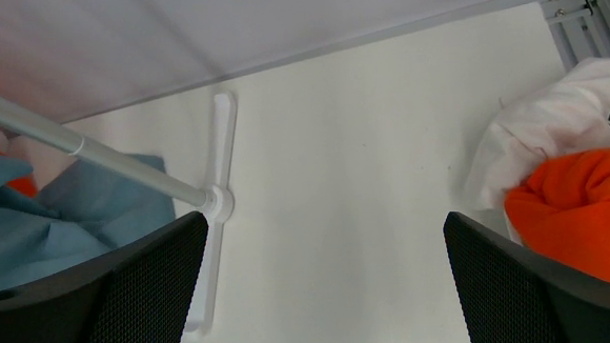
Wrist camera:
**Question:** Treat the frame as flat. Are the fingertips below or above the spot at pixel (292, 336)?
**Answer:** Above.

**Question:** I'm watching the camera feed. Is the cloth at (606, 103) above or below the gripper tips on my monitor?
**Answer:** Above.

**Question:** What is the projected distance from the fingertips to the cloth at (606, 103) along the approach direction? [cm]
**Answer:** Roughly 23.5 centimetres.

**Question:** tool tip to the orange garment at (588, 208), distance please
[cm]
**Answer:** Roughly 27.3 centimetres.

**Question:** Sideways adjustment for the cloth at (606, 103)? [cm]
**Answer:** Right by 28.7 centimetres.

